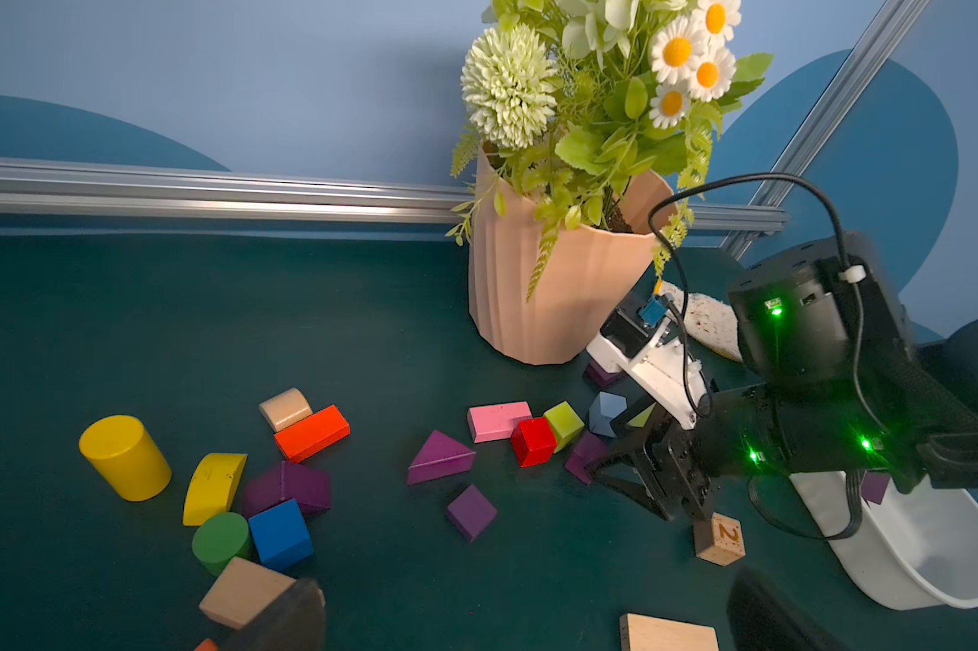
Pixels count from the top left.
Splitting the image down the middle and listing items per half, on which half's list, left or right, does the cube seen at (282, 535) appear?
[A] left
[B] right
[A]
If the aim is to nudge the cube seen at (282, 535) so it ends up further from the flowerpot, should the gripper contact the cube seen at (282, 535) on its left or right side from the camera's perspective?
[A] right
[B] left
[A]
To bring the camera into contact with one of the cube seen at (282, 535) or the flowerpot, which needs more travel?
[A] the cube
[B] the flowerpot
[B]
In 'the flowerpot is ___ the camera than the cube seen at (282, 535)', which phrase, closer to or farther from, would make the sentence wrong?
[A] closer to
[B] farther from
[A]
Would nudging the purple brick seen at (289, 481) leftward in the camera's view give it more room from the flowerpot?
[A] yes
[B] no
[A]
